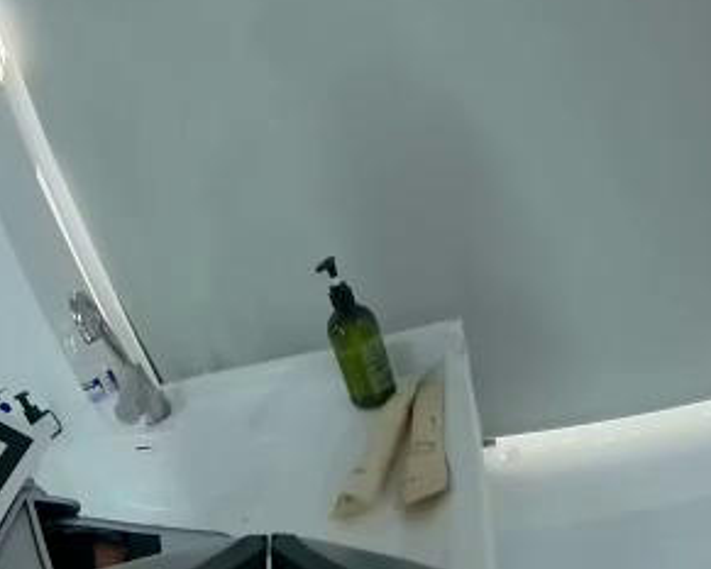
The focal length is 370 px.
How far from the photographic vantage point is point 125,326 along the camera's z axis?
0.82 m

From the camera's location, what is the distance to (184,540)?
135 mm

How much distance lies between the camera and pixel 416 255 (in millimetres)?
664

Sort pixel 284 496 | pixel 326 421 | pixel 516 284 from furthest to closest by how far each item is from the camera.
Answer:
pixel 516 284, pixel 326 421, pixel 284 496

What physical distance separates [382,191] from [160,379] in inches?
28.23

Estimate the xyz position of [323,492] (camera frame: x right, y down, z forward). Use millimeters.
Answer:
(-24, 194, 313)

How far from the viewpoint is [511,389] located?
696mm

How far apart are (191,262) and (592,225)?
749mm

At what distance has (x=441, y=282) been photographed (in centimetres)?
66.9

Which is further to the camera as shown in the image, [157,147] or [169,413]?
[157,147]

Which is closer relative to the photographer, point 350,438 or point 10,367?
point 350,438

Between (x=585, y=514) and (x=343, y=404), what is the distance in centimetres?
49.3

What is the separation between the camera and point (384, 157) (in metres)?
0.63

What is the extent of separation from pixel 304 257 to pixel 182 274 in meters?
0.28

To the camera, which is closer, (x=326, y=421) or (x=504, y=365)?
(x=326, y=421)

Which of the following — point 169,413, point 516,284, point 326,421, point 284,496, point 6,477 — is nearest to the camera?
point 6,477

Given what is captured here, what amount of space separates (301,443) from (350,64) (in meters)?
0.58

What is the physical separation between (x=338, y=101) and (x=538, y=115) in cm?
31.6

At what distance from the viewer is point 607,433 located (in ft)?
2.16

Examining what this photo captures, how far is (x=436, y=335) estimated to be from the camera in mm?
474

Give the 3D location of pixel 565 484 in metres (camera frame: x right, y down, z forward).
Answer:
(0.404, 0.342, 0.597)

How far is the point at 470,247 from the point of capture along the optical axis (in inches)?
25.40

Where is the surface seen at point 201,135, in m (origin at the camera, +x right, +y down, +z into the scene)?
(-0.279, -0.296, 0.666)
